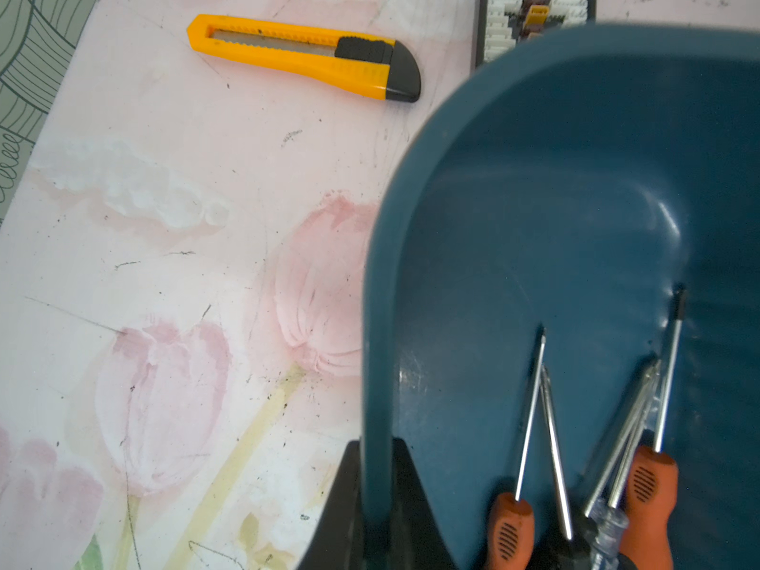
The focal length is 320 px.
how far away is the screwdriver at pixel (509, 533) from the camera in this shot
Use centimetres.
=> It's about 15.1 centimetres away.
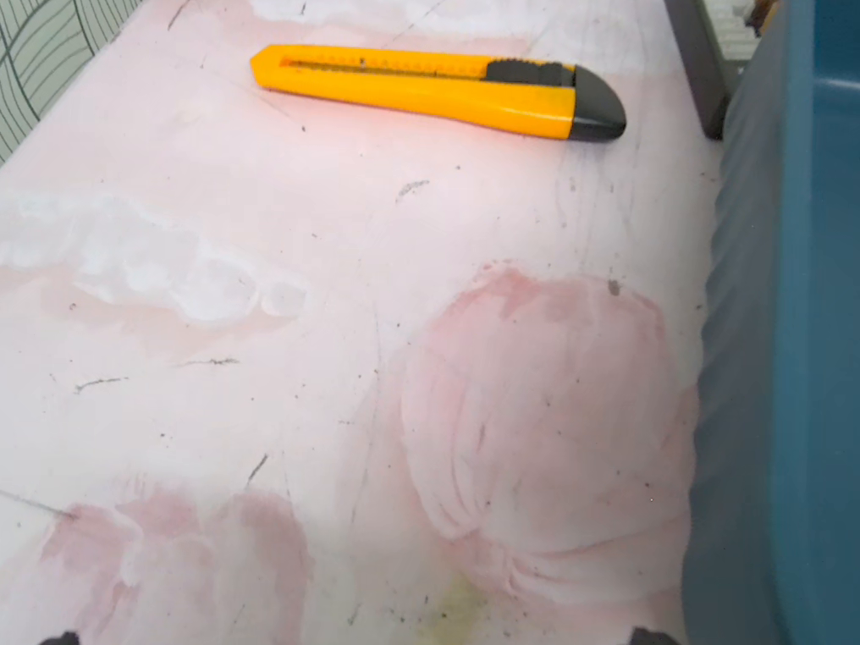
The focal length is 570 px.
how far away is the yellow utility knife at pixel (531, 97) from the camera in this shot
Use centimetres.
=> It's about 22.6 centimetres away.
